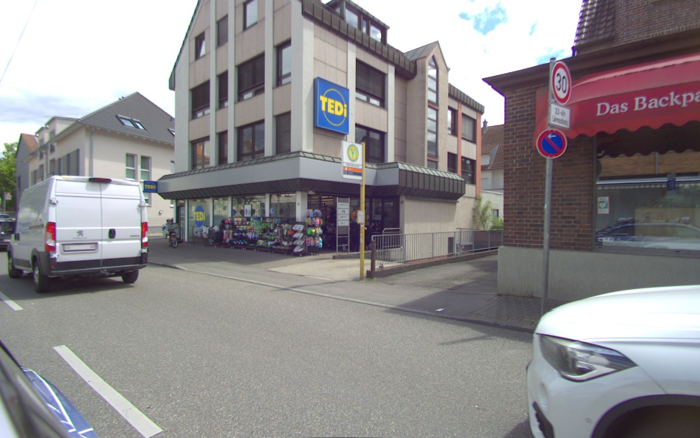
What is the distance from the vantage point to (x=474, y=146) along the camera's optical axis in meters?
27.7

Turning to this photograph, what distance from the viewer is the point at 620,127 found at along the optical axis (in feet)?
16.6

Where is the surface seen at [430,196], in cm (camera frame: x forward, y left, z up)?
(1871, -440, 103)

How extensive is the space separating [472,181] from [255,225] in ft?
60.7

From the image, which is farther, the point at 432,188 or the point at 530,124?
the point at 432,188

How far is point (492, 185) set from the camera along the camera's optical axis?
39583 mm

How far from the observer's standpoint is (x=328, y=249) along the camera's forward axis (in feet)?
58.1

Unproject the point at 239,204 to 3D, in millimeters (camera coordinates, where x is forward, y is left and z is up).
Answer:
(18696, 5397, 663)

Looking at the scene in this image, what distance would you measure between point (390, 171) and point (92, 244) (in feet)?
38.3

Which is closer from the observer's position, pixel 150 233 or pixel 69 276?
pixel 69 276

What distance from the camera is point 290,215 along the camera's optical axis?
645 inches

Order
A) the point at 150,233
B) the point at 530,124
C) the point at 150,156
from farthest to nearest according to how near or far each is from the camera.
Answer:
the point at 150,156 > the point at 150,233 > the point at 530,124

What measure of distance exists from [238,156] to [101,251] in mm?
11503

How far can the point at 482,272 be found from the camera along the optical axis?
1069 centimetres

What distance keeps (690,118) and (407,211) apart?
1271 cm

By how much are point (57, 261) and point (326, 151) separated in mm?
10736

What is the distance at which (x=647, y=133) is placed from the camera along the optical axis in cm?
670

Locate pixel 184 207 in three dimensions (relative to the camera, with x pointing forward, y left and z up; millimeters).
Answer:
(22146, 9765, 622)

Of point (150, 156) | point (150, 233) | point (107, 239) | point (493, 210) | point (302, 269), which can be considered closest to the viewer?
point (107, 239)

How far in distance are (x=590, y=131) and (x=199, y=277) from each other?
32.3 feet

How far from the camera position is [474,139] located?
28099 millimetres

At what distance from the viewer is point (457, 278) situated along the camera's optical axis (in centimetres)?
965
